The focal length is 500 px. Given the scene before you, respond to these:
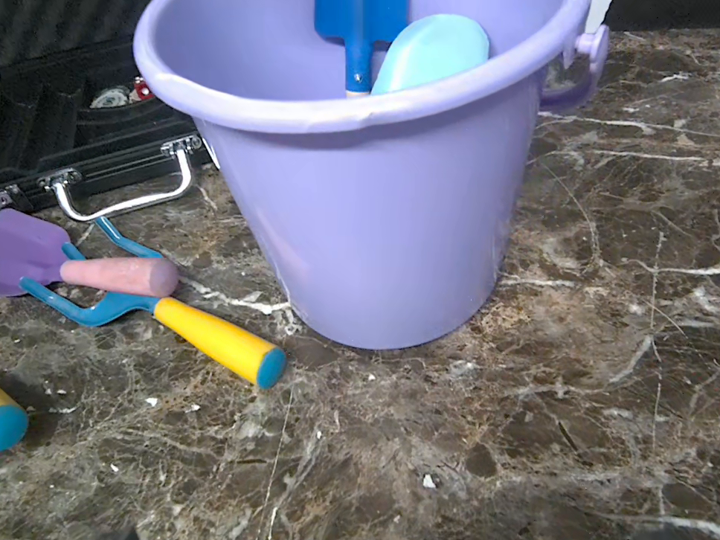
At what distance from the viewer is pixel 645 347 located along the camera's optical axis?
0.296m

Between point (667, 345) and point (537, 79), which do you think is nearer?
point (537, 79)

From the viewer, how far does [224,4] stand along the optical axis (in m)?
0.288

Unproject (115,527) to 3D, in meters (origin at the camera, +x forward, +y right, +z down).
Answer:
(0.273, -0.130, 0.128)

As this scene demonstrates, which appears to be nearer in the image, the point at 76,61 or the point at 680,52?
the point at 680,52

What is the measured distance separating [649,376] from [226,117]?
0.863 ft

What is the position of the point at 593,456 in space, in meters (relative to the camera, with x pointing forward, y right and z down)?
(0.261, 0.125, 0.092)

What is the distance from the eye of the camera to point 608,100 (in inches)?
18.08

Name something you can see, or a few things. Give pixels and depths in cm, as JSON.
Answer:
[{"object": "purple spade", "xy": [3, 260], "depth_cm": 41.0}, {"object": "purple bucket", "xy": [381, 210], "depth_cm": 21.4}, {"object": "pale-blue scoop", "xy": [431, 50], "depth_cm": 30.5}]

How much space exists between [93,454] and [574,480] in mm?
272

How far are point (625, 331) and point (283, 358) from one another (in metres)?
0.213

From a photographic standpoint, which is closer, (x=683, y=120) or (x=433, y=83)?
(x=433, y=83)

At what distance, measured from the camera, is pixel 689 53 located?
49.2cm

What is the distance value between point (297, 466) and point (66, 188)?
1.021 ft

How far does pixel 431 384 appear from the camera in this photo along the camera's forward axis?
0.988 feet

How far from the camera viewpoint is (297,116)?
0.170 m

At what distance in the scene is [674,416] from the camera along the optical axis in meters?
0.268

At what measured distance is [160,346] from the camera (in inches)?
13.65
